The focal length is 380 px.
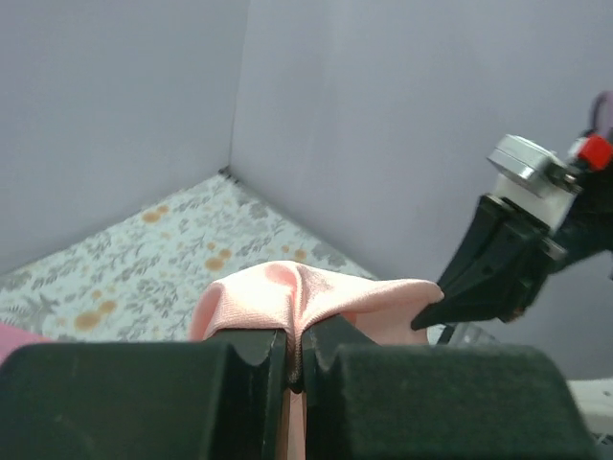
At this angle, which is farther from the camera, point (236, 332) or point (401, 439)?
point (236, 332)

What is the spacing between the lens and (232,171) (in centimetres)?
109.7

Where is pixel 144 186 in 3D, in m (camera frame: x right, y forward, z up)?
(-0.363, 0.876, 0.110)

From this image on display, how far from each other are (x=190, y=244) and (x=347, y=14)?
1.870 ft

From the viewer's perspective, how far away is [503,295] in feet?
1.05

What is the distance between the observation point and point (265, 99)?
91.0 centimetres

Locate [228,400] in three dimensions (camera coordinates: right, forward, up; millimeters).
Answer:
(-7, 34, -15)

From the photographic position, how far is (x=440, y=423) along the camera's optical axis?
2.9 centimetres

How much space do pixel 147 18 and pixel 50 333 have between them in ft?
1.88

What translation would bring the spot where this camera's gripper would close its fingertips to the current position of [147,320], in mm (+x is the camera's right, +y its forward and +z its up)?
(-275, 534, -141)

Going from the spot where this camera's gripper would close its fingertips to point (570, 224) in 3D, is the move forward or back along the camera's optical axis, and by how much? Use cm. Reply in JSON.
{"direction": "forward", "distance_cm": 16.6}

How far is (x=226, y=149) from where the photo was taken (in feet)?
3.45

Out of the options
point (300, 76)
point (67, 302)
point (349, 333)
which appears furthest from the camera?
point (300, 76)

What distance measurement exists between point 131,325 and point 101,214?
28.6 centimetres

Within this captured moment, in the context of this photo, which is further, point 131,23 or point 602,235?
point 131,23

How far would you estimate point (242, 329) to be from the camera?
0.09 m

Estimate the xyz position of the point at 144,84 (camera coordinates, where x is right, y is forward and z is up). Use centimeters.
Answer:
(-30.4, 73.2, 29.2)

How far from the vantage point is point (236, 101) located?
0.97 meters

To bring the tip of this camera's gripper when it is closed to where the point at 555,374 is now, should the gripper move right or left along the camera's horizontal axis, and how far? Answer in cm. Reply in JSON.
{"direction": "right", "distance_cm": 2.4}

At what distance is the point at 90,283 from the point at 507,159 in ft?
2.37

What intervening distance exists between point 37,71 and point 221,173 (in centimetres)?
54.2

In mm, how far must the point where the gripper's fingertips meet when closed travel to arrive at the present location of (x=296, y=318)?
55

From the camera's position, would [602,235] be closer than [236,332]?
No

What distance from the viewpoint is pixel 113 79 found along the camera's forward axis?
0.68 m

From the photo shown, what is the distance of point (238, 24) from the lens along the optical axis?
0.83 meters

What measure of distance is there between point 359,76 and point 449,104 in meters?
0.19

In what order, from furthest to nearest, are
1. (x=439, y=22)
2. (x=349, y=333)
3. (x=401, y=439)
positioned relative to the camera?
(x=439, y=22)
(x=349, y=333)
(x=401, y=439)
